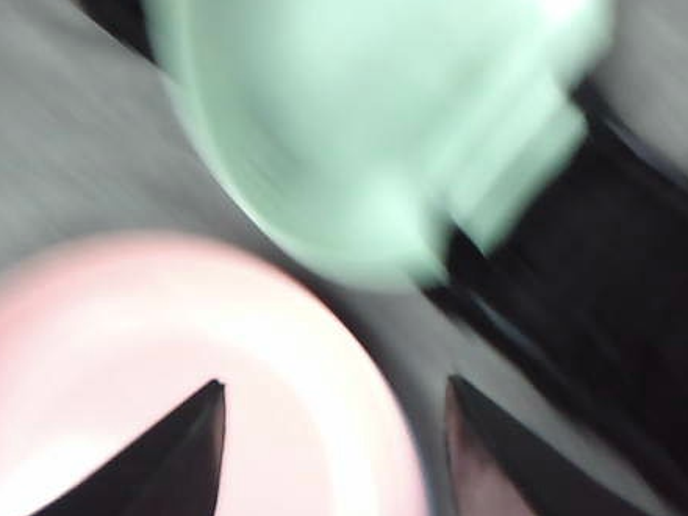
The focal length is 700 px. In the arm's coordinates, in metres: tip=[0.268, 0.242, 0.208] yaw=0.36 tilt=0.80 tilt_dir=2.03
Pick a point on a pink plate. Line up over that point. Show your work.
Pink plate: pixel (89, 343)
Where the gripper would land: (372, 483)
Gap right in the image ≈ -0.124 m
Gap up in the image ≈ 0.059 m
Image right, in the arm's axes = (cos(yaw), sin(yaw)) = (cos(0.36), sin(0.36)) = (0.936, 0.352)
Image up, in the arm's axes = (-sin(yaw), cos(yaw)) = (-0.352, 0.936)
Move = gap right × image right + gap up × image up = -0.124 × (0.936, 0.352) + 0.059 × (-0.352, 0.936) = (-0.137, 0.012) m
Goal = tip + move = (0.268, 0.242) + (-0.137, 0.012) = (0.131, 0.254) m
Length of the move = √((-0.137)² + 0.012²) = 0.138 m
Lined up to begin with (within 0.02 m)? 0.138 ≥ 0.02, so no
